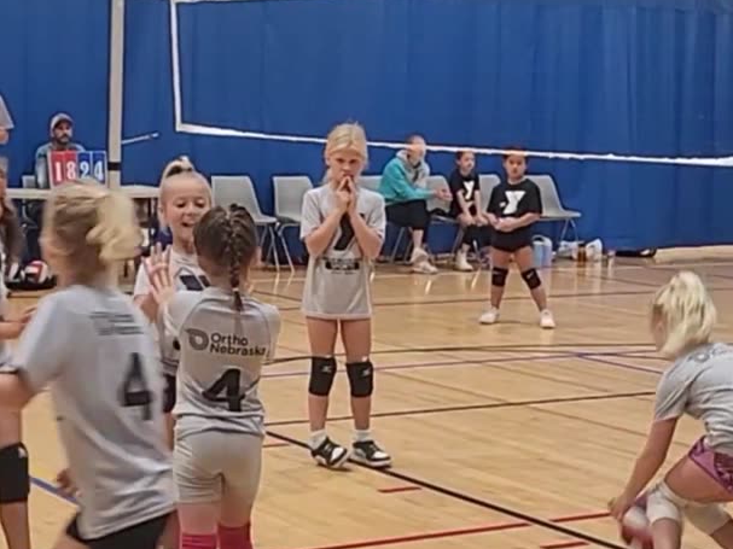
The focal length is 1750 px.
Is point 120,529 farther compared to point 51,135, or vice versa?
point 51,135

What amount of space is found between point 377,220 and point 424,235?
32.3ft

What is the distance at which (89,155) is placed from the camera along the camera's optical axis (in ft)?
49.8

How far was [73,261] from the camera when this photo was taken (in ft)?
11.7

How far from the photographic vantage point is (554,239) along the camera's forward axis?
18.6 meters

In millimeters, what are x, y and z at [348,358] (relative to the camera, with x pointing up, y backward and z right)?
(-351, -7250, -76)

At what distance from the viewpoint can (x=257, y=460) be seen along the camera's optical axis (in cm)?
440

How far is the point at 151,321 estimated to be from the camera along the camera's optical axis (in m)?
4.74

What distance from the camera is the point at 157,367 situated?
11.7 ft

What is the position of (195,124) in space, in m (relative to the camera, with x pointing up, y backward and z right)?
(1.40, -16.23, -1.60)

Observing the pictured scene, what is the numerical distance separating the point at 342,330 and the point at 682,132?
13000mm

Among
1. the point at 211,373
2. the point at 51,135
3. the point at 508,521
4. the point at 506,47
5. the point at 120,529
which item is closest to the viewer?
the point at 120,529

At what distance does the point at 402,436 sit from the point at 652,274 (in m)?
9.44

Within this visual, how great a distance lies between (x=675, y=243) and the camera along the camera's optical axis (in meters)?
19.6

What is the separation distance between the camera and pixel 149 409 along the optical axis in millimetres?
3507

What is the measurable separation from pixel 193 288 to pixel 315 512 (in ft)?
5.48

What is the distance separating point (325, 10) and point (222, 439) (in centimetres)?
1307

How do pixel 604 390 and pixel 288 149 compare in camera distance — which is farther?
pixel 288 149

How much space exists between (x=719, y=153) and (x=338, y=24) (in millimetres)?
5162

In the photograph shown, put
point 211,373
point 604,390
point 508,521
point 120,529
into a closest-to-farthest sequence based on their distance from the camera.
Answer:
point 120,529 < point 211,373 < point 508,521 < point 604,390

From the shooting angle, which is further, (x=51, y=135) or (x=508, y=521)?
(x=51, y=135)

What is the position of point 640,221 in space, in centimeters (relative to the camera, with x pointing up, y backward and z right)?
(58, -1922, 299)

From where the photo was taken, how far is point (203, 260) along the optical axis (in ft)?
14.7
